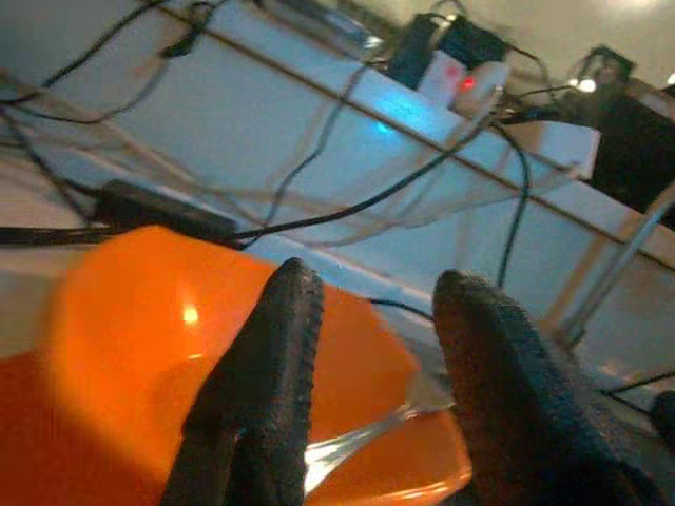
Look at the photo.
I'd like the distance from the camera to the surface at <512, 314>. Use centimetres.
7.6 cm
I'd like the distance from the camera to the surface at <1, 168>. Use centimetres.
38.3 cm
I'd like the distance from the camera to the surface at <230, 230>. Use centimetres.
42.8 cm
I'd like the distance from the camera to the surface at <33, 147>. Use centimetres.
40.6 cm
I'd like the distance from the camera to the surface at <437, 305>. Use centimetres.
10.2 cm
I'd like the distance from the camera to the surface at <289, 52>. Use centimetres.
40.6 cm
